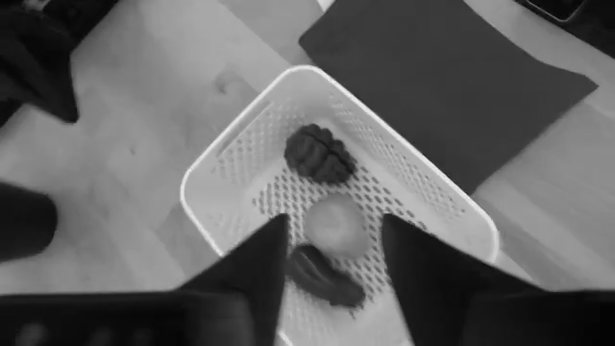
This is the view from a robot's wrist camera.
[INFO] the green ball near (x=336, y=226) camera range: 239 mm
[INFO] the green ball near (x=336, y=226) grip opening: 51 mm
